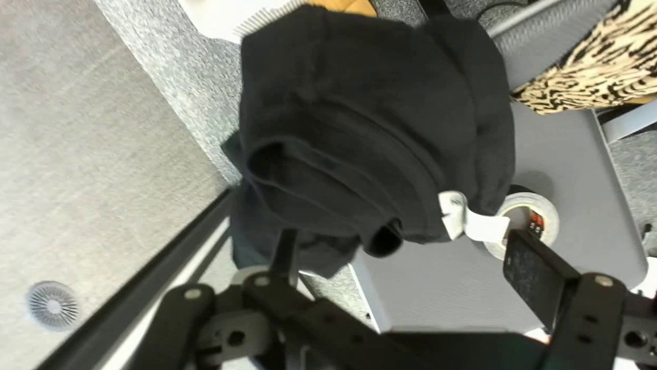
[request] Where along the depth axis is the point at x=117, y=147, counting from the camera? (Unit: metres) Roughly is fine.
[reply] 1.40
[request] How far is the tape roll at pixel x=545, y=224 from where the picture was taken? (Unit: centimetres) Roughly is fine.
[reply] 62
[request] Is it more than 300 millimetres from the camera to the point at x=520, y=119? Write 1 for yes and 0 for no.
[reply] 1
